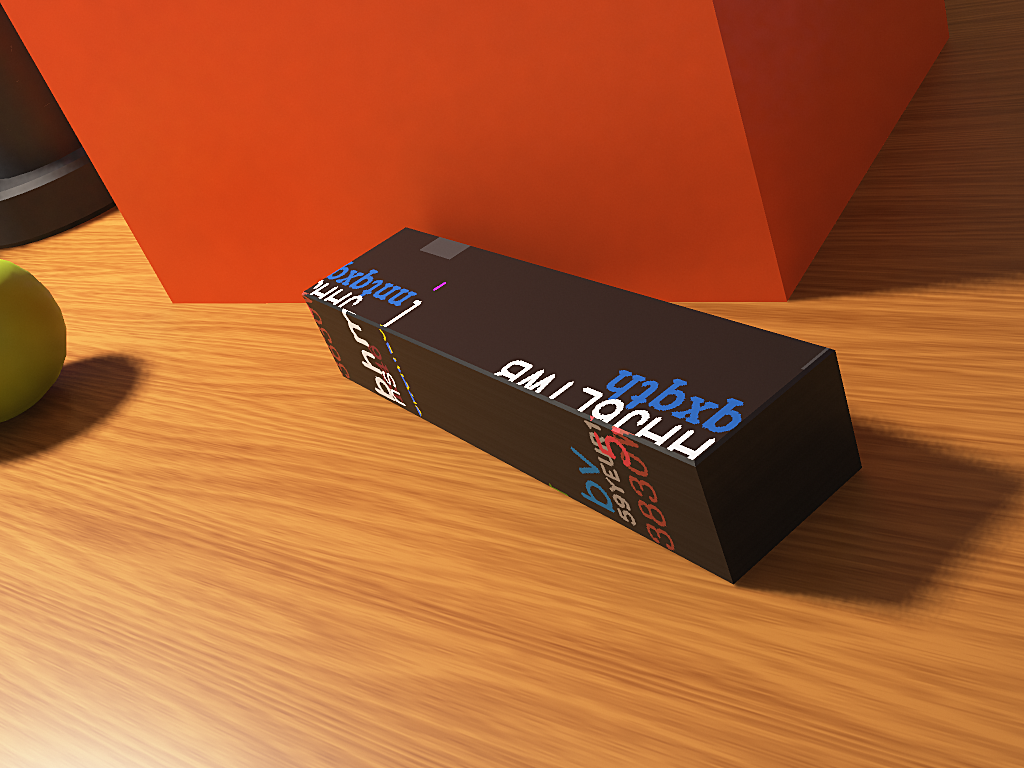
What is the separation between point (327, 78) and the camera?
389 mm

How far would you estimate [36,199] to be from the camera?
674 millimetres

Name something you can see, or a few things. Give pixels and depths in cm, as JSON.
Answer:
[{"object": "box", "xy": [600, 392], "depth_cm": 27.5}]

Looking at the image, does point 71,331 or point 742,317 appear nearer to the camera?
point 742,317

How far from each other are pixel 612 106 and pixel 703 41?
0.123ft

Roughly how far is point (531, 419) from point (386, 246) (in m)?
0.127

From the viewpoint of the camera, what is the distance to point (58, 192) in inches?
26.58

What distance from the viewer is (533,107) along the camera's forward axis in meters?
0.353

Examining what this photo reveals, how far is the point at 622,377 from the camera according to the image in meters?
0.277

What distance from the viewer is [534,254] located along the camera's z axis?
39.1 cm

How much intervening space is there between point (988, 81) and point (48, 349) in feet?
1.256

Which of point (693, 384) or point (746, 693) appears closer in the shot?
point (746, 693)

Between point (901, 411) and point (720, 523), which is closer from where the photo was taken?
point (720, 523)

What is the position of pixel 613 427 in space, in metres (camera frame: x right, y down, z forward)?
(0.023, 0.010, 0.261)

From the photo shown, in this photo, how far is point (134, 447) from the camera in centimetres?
41.8

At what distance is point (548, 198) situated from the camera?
0.372 meters

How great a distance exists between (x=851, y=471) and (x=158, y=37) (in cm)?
29.8

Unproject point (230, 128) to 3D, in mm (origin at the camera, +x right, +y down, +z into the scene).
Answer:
(-107, -97, 431)
